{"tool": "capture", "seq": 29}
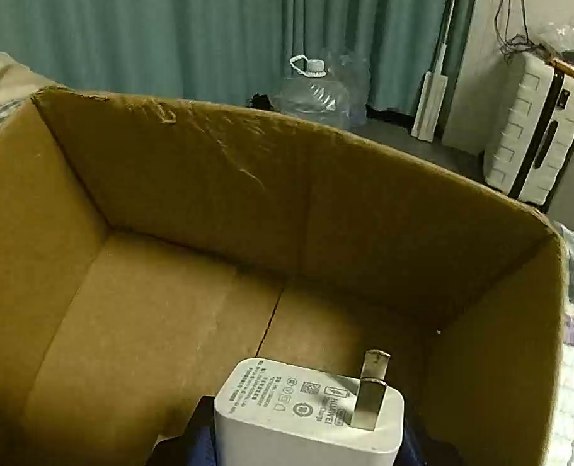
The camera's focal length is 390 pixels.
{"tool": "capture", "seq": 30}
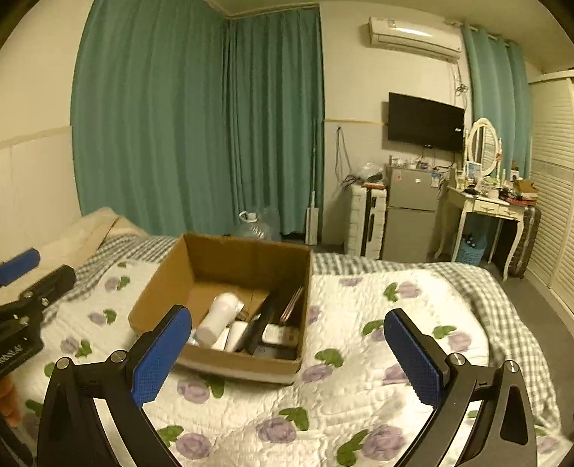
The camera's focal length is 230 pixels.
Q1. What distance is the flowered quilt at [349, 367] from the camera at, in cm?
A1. 26.0 centimetres

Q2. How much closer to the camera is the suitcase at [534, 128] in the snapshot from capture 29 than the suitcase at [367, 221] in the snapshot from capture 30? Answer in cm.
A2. 46.7 centimetres

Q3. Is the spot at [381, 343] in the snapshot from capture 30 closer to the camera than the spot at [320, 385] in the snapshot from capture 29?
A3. no

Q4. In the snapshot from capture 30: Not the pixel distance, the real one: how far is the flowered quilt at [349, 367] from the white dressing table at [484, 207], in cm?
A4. 180.1 centimetres

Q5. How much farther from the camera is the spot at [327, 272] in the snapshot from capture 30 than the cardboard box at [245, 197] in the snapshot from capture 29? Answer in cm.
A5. 30.3 centimetres

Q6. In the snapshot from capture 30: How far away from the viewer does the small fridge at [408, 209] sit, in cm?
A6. 157.1 centimetres

